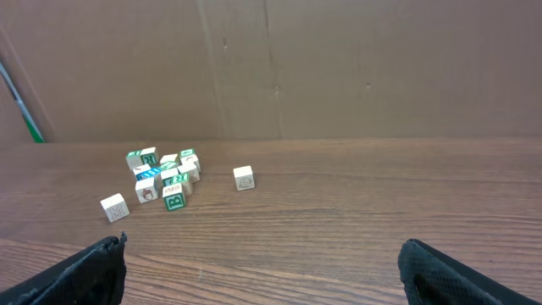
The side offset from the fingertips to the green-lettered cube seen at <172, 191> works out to 0.16m to the left.
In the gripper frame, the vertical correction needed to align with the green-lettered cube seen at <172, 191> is 0.17m down.
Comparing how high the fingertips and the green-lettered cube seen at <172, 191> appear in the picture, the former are lower.
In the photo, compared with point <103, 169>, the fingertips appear lower.
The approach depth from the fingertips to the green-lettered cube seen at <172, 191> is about 0.30m.
